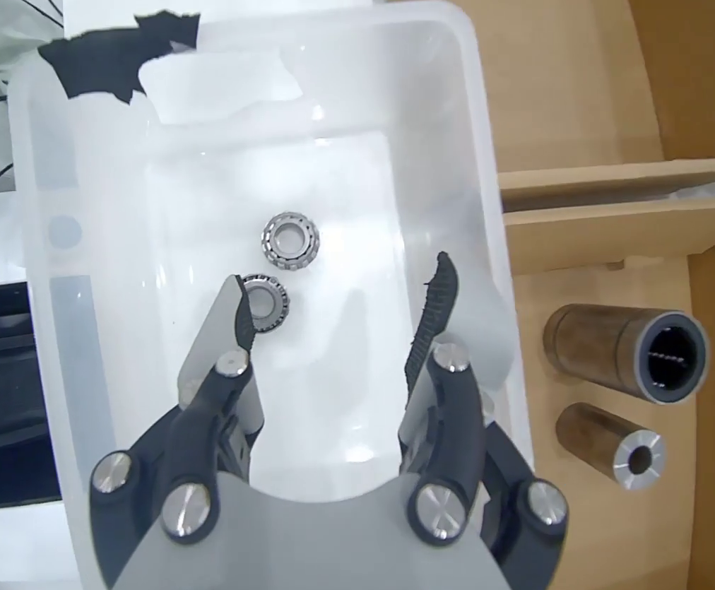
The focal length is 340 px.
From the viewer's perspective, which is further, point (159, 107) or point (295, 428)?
point (295, 428)

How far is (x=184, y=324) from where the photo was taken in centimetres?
22.0

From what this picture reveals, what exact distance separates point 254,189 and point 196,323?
0.322 ft

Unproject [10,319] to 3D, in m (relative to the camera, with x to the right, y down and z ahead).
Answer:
(-0.607, 0.045, 0.524)

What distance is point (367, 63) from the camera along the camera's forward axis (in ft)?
0.529

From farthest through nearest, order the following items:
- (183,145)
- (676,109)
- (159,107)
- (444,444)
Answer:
(676,109) > (183,145) > (159,107) > (444,444)

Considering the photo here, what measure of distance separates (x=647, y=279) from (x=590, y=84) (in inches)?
5.93

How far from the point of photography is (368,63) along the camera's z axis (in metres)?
0.160

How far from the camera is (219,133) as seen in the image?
20.5 cm

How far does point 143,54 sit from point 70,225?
0.082 m

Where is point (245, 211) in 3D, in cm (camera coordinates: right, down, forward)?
(-7.7, -5.6, 22.2)

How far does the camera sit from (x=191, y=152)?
213 millimetres

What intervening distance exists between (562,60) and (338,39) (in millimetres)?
199

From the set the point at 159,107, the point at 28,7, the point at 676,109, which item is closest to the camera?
the point at 159,107

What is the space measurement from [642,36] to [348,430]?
370 mm

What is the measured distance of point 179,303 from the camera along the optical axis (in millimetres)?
219

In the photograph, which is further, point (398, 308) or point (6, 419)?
point (6, 419)

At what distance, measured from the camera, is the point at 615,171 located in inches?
7.00

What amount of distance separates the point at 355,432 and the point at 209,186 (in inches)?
7.67

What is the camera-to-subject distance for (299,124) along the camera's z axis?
210 mm

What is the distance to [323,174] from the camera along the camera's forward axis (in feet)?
0.746

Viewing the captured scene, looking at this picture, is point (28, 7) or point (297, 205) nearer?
point (297, 205)

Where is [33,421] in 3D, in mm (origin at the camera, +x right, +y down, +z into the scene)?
(-503, 199, 472)
